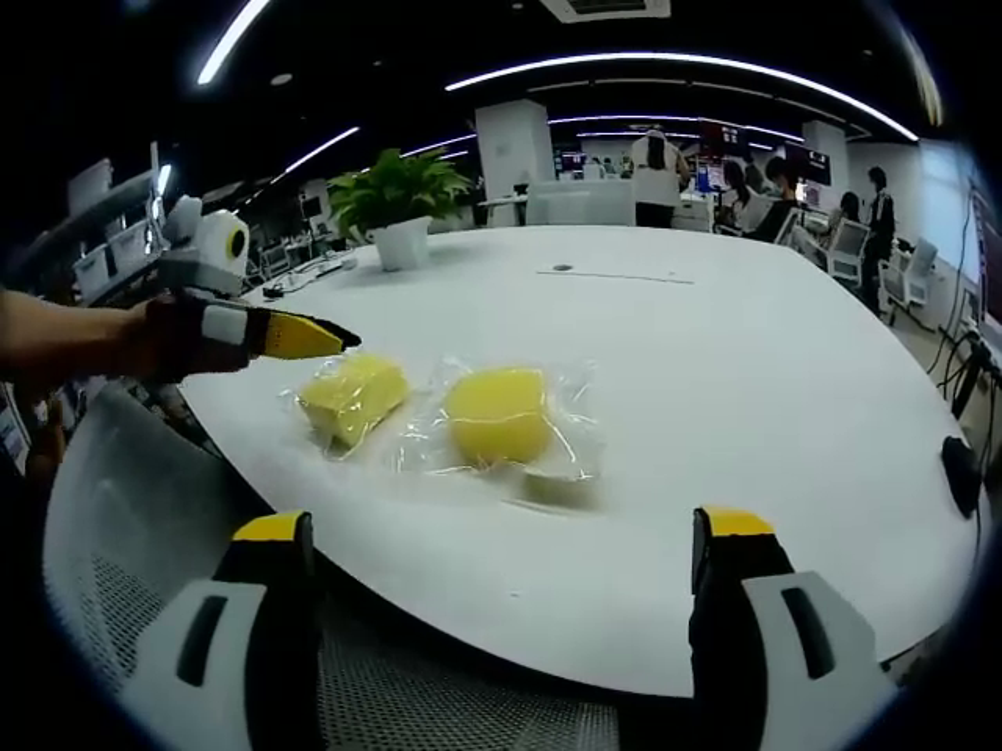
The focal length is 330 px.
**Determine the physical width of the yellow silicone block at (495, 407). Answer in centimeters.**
about 6.6 cm

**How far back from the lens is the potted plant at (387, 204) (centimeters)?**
about 69.1 cm

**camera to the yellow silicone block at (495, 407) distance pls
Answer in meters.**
about 0.224 m

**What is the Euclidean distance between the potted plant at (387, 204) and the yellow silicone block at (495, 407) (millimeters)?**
about 693 mm

